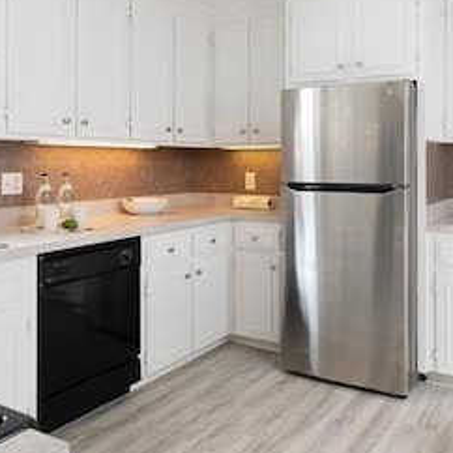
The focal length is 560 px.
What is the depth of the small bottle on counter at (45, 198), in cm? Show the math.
Edges: (46, 172), (46, 231)
Real size: about 33.4 cm
Size in the image = 231 - 172 = 59 px
Depth = focal length * real size / size in the image = 560 * 33.4 / 59 = 317.0 cm
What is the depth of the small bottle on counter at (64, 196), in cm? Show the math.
Edges: (66, 171), (66, 220)
Real size: about 27.8 cm
Size in the image = 220 - 171 = 49 px
Depth = focal length * real size / size in the image = 560 * 27.8 / 49 = 317.7 cm
